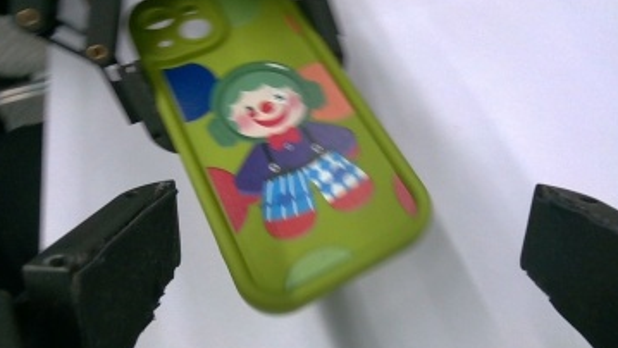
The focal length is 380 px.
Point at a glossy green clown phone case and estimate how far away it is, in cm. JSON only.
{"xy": [312, 193], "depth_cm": 12.8}
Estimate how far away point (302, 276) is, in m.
0.119
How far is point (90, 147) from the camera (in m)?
0.240
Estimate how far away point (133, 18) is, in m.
0.158
